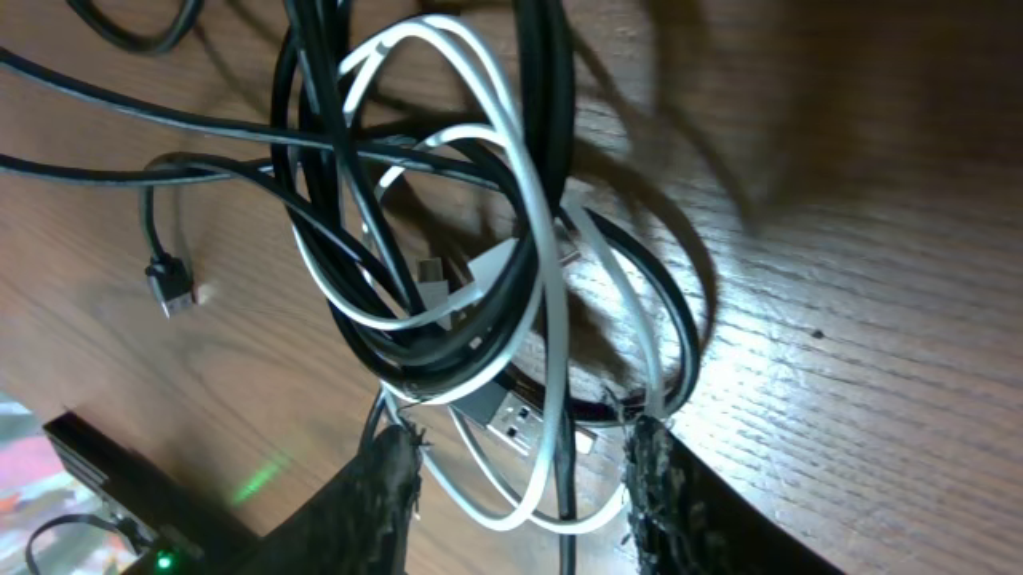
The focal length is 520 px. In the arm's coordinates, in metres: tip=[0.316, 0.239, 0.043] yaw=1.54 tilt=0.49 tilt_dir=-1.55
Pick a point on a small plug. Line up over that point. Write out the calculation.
Small plug: pixel (168, 273)
Spot straight below the gripper: (603, 338)
Gap right in the image ~ -0.193 m
Gap up in the image ~ -0.021 m (as if seen from straight overhead; perspective puts the point's pixel above the landing spot)
Image right, in the arm's axes = (cos(yaw), sin(yaw)) = (cos(1.54), sin(1.54)) = (0.031, 1.000)
Image up, in the arm's axes = (-sin(yaw), cos(yaw)) = (-1.000, 0.031)
Move = gap right * image right + gap up * image up = -0.193 * (0.031, 1.000) + (-0.021) * (-1.000, 0.031) = (0.015, -0.194) m
New position = tip + move = (0.316, 0.239) + (0.015, -0.194) = (0.331, 0.045) m
Distance to move = sqrt(0.015**2 + (-0.194)**2) = 0.195 m
Already lined up (within 0.02 m)? 0.195 >= 0.02, so no
